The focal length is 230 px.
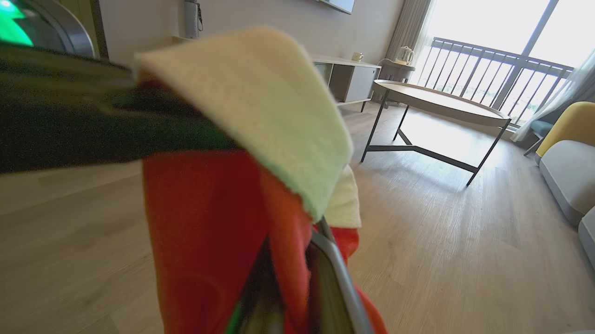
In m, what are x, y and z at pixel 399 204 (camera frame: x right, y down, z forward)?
(0.495, 0.191, 1.117)

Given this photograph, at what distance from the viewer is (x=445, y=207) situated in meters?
1.163

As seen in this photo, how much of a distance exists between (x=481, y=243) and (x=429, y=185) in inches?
17.30

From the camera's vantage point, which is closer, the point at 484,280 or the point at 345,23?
the point at 484,280

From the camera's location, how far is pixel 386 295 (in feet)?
2.251

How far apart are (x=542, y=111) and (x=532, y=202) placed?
181.9 cm

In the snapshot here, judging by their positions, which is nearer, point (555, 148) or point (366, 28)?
point (555, 148)

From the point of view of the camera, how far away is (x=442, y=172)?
1.548m

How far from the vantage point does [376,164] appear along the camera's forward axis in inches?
57.93

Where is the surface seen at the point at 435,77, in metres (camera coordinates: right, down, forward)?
(1.897, -1.213, 3.121)

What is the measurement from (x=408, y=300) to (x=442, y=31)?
3.468m

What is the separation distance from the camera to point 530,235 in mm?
1068

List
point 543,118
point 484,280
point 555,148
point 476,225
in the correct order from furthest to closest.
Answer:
1. point 543,118
2. point 555,148
3. point 476,225
4. point 484,280

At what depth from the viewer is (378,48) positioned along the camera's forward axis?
9.424 feet

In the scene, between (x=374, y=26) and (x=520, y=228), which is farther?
(x=374, y=26)

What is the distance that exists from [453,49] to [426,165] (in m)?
2.279

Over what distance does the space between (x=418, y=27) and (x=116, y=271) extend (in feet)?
11.647

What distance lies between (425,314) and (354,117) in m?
1.920

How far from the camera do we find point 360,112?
252.9 centimetres

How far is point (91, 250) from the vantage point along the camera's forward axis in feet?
2.165

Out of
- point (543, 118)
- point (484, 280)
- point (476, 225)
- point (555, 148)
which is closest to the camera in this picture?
point (484, 280)

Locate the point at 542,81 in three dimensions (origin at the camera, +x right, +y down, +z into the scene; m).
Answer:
(2.827, -0.973, 2.522)

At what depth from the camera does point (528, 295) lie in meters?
0.755
